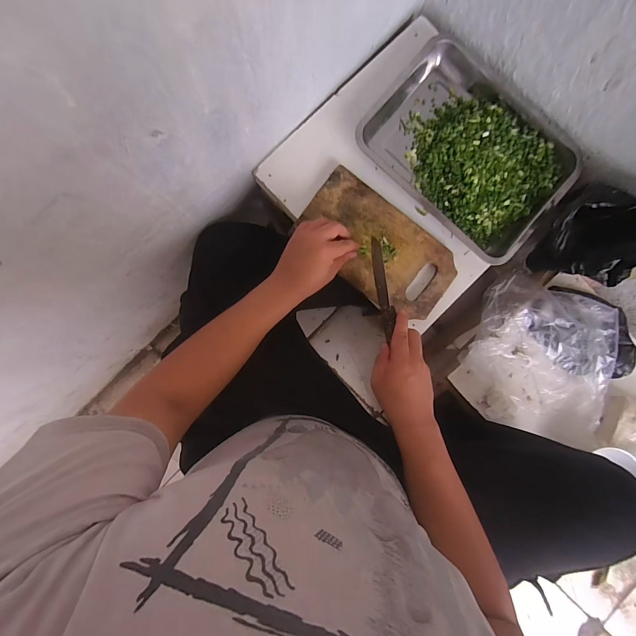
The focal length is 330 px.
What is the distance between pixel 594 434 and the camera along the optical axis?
63.3cm

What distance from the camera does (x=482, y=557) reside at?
40.0 cm

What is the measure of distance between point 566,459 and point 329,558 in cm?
53.1

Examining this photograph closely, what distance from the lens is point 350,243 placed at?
1.736ft

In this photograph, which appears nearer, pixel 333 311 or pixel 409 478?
pixel 409 478

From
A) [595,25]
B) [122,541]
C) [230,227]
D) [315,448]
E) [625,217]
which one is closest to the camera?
[122,541]

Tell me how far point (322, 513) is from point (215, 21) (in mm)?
435

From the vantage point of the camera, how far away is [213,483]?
26.5 cm

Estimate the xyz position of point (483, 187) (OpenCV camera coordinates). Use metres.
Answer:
(0.284, -0.224, 0.562)

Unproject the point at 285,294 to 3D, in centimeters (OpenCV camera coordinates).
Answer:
(-5.0, -3.6, 50.4)

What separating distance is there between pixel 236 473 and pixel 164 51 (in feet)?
1.172

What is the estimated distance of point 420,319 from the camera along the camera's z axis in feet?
1.892

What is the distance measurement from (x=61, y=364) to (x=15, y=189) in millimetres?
411

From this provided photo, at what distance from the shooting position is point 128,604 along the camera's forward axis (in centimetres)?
17.1

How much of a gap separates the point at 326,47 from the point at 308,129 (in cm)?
12.6

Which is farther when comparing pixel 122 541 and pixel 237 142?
pixel 237 142

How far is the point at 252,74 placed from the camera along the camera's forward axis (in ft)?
1.255

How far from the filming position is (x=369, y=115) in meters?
0.541

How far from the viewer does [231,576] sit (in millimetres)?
200

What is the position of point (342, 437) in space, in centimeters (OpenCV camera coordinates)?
(3.4, 16.4, 45.1)

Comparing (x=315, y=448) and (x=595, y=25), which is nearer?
(x=315, y=448)

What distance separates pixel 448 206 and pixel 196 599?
24.00 inches

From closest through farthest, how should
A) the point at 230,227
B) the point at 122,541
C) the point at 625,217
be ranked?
the point at 122,541
the point at 625,217
the point at 230,227
